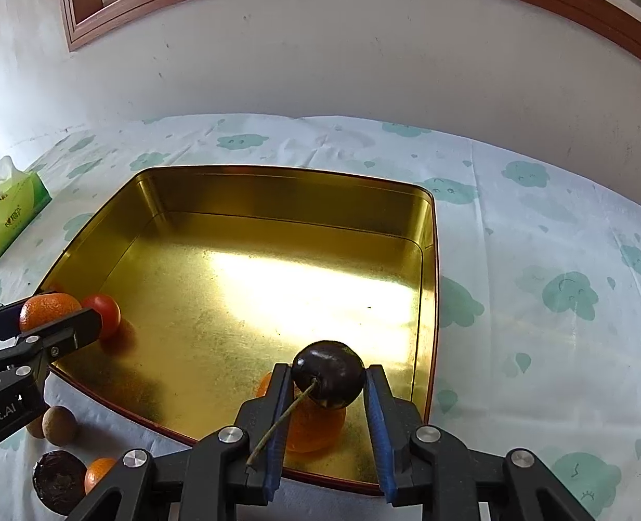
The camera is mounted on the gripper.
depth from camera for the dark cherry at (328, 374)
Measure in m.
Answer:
Approx. 0.106 metres.
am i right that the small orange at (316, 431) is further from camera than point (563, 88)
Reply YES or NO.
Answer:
NO.
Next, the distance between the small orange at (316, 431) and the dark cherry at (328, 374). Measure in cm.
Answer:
Approx. 3.5 centimetres.
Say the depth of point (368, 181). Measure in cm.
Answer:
Approx. 20.5 centimetres.
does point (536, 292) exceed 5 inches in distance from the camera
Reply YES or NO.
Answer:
YES.
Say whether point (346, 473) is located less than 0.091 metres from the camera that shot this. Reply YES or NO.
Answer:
NO.
